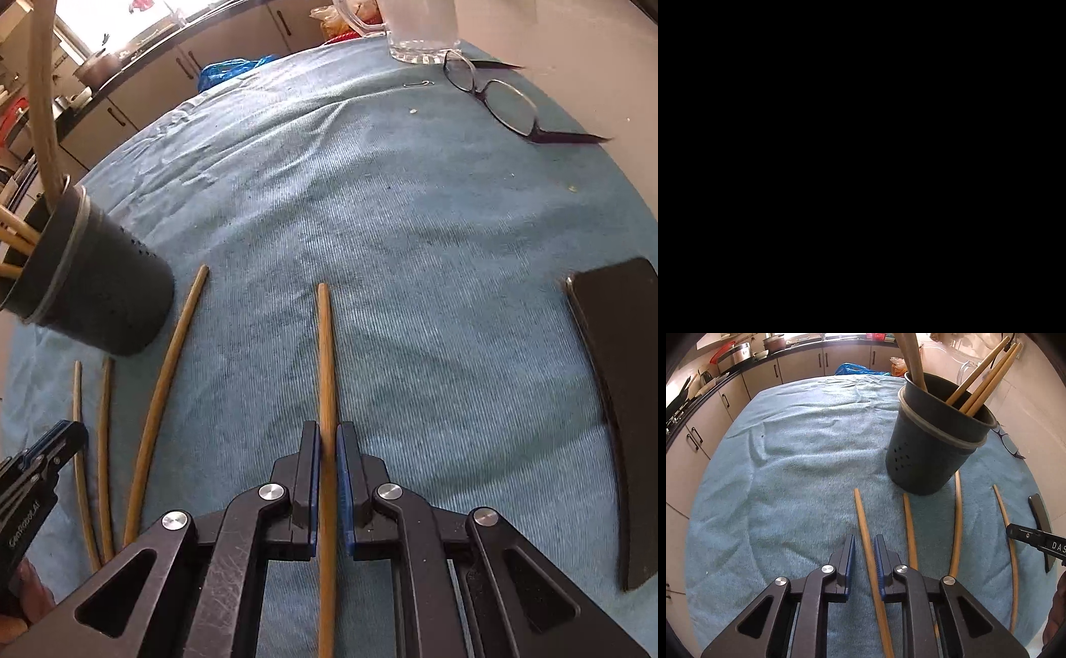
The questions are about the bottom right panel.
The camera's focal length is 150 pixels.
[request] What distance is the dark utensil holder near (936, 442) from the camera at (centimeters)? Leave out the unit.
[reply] 9.2
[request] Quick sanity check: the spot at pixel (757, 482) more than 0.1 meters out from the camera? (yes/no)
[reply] Yes
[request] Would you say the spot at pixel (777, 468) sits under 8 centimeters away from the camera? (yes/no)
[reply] No
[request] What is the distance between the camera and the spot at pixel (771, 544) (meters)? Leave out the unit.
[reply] 0.118
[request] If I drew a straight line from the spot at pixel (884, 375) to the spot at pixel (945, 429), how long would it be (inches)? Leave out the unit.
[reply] 23.5
